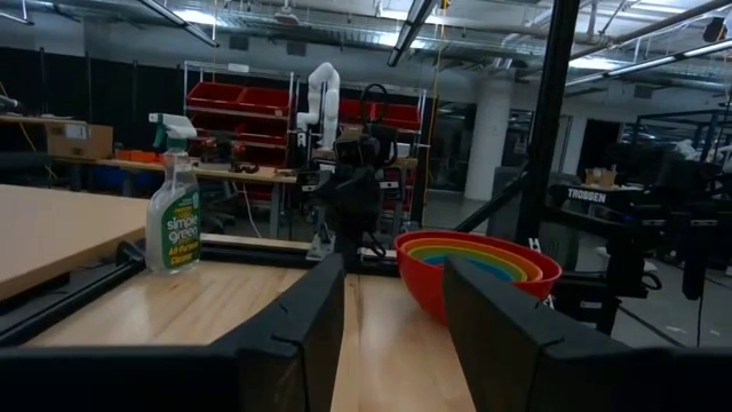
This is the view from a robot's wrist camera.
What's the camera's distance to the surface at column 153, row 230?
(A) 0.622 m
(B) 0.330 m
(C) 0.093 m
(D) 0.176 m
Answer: (A) 0.622 m
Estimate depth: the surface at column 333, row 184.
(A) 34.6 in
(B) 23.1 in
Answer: (B) 23.1 in
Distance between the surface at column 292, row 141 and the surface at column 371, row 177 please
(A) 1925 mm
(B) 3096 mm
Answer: (B) 3096 mm
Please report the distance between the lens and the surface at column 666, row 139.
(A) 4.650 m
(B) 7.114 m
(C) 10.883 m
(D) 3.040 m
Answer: (A) 4.650 m
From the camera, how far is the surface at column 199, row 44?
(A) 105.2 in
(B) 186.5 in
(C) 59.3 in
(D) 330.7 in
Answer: (B) 186.5 in
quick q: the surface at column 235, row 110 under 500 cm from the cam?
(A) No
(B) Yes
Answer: (B) Yes
